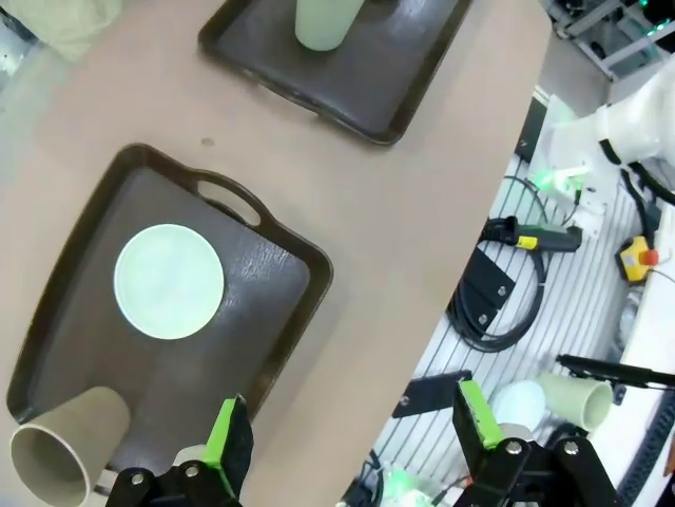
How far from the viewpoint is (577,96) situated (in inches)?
66.75

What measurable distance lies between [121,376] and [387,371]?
0.320 meters

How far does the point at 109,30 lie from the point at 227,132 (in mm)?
249

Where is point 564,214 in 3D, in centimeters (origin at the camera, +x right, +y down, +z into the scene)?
(47.2, -9.3, 68.9)

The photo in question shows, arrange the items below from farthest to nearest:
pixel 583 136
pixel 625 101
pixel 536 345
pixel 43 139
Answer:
pixel 536 345 → pixel 583 136 → pixel 625 101 → pixel 43 139

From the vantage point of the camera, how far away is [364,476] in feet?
1.870

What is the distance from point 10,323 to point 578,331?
99.7 cm

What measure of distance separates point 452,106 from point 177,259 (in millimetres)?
405

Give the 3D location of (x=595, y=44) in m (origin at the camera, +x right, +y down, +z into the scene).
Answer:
(1.652, -1.369, 1.750)

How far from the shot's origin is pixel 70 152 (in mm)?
380

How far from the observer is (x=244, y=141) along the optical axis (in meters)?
0.427

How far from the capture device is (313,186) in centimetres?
44.2

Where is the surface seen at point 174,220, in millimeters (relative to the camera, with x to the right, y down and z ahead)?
(-183, -45, 405)

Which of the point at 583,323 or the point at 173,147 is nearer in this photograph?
the point at 173,147

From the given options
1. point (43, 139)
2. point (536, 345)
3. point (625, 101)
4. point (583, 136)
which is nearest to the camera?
point (43, 139)

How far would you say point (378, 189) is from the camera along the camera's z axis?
0.458m

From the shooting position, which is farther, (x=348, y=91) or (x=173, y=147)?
(x=348, y=91)

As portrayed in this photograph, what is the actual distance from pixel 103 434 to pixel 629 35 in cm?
341.1

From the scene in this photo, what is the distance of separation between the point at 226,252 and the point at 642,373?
590mm

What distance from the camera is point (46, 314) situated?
357 millimetres

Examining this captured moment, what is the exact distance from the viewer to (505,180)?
0.666 m

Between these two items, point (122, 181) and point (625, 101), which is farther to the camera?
point (625, 101)

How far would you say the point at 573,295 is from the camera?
693 mm
